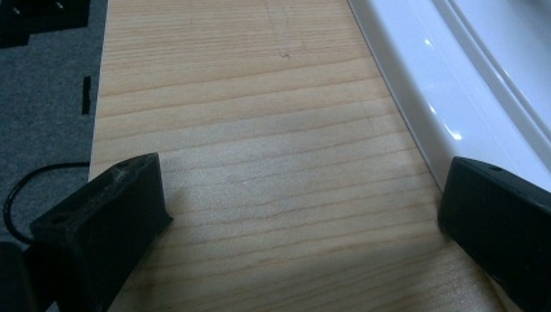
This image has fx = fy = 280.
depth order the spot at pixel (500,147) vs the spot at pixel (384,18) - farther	The spot at pixel (384,18)
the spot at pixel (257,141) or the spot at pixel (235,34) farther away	The spot at pixel (235,34)
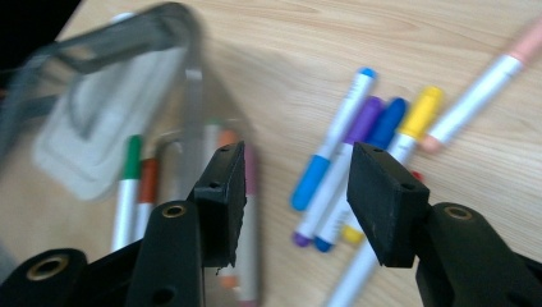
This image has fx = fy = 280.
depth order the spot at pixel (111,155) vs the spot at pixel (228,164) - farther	The spot at pixel (111,155)
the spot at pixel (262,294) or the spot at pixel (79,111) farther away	The spot at pixel (79,111)
